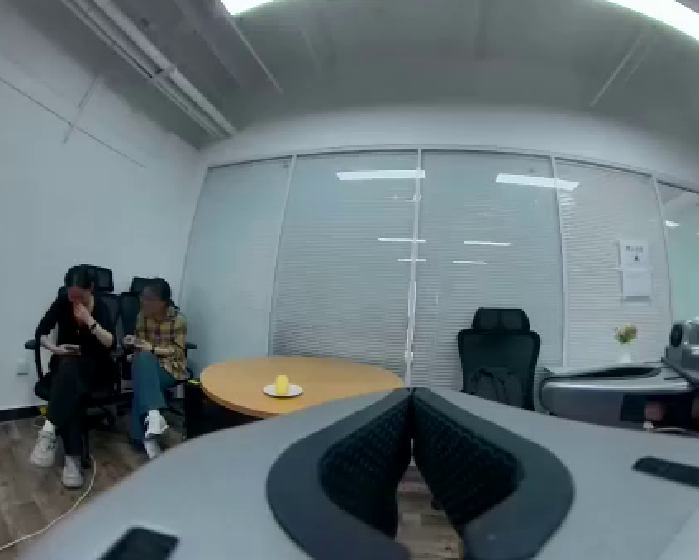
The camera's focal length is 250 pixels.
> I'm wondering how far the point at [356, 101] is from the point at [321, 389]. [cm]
232.2 centimeters.
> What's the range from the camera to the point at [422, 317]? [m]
1.612 meters.
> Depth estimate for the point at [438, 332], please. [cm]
156.6 centimeters.
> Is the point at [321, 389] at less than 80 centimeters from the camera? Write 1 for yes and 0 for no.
0
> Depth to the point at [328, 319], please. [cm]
182.9 centimeters.
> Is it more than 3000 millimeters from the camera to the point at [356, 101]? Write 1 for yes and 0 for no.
0
